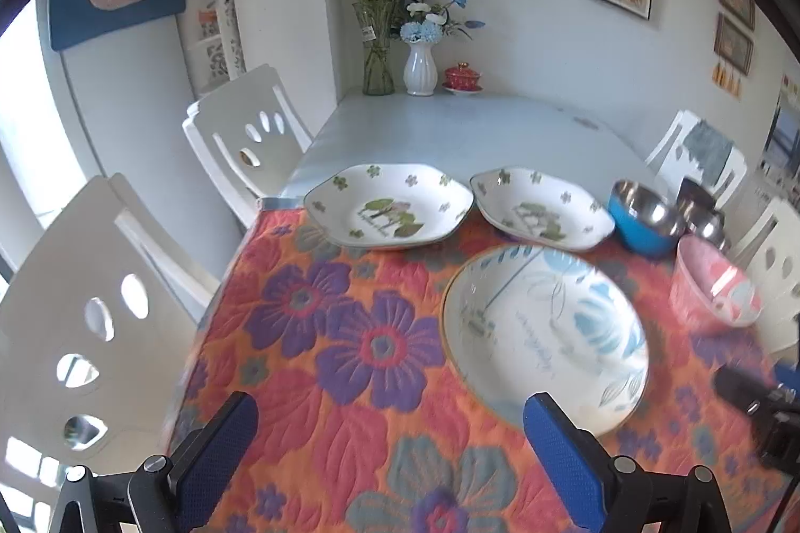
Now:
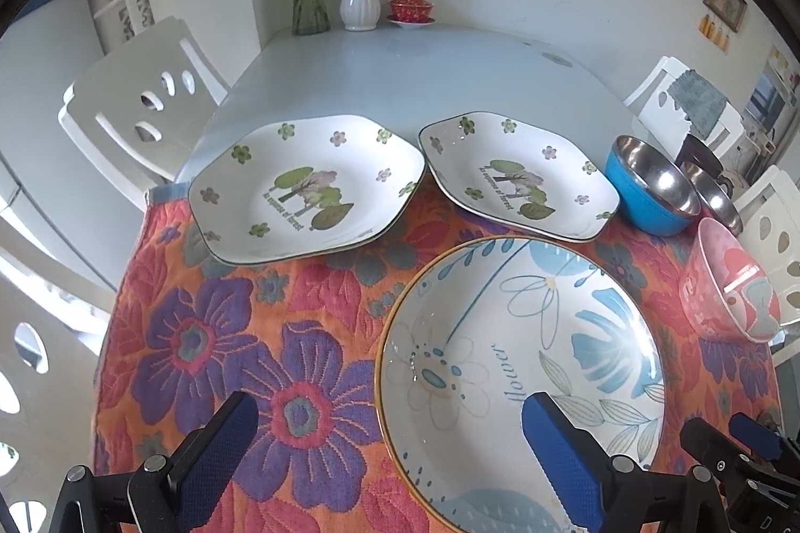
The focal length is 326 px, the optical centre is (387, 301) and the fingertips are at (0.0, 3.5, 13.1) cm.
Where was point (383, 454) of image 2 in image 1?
[440, 374]
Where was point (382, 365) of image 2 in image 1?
[443, 319]
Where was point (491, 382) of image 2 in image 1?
[515, 335]
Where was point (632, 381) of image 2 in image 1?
[622, 347]
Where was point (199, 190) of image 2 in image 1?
[311, 201]
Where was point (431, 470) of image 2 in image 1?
[474, 378]
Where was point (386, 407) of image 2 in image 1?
[444, 343]
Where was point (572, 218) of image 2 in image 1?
[578, 240]
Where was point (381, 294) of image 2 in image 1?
[442, 278]
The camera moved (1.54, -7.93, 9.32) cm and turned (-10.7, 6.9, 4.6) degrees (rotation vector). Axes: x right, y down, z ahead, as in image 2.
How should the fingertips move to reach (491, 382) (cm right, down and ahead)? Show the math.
Same point in image 1: (515, 335)
Lens distortion: small
With the camera's turn undone = (515, 335) rotated by (10.7, -6.9, -4.6) degrees = (471, 265)
Parallax in y = 265 - 382 = -117 px
Pixels from centre = 265 - 301 = -36 px
Depth = (focal length * move down - pixels from centre * move ahead) / parallax = (326 * (-7.93) - (-36) * 9.32) / (-117) = (-2585.18 - (-335.52)) / (-117) = -2249.66 / (-117) = 19.2 cm
Right of the camera ~ 6.5 cm
Down from the camera ~ 5.1 cm
From the fingertips = (right, down, depth) - fingertips = (6.5, 5.1, 19.2) - (0.0, 3.5, 13.1) = (6.5, 1.6, 6.1) cm
Between the fingers? no
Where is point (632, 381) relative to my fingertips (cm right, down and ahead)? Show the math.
Same point in image 1: (622, 347)
Lens distortion: too large to triangulate
Depth by eye ~ 17.8 cm
Right of the camera ~ 17.4 cm
Down from the camera ~ 5.7 cm
From the fingertips = (right, down, depth) - fingertips = (17.4, 5.7, 17.8) - (0.0, 3.5, 13.1) = (17.4, 2.2, 4.7) cm
Between the fingers? no
